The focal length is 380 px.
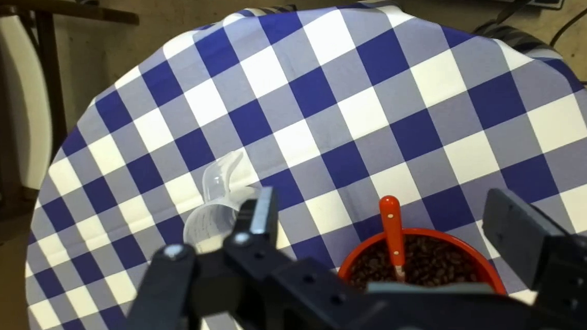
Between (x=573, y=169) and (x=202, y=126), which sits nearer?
(x=573, y=169)

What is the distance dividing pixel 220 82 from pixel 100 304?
1.268 feet

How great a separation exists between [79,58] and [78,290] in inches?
45.79

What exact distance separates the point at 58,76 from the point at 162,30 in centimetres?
41.2

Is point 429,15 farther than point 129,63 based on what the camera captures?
No

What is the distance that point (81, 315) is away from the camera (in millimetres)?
590

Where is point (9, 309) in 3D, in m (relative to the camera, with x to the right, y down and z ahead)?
(-0.761, 0.388, 1.052)

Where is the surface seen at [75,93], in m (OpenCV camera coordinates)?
(-0.844, -0.278, 1.496)

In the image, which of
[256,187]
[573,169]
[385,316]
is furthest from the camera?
[256,187]

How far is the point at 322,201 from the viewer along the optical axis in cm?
43.6

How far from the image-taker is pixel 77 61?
146.1cm

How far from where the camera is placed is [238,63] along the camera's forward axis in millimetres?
427

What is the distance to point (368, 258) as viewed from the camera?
39.5 centimetres

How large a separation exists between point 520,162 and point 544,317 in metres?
0.34

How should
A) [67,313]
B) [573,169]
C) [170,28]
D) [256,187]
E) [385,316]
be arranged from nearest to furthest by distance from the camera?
[385,316], [573,169], [256,187], [67,313], [170,28]

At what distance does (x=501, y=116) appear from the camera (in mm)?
363

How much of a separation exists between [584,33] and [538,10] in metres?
0.12

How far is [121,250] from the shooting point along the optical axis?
1.767 ft

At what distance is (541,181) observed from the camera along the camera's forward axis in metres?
0.36

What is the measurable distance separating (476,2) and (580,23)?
0.26 m

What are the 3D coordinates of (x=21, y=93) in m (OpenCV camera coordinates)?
(-0.663, -0.176, 0.946)

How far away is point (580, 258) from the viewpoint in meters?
0.11
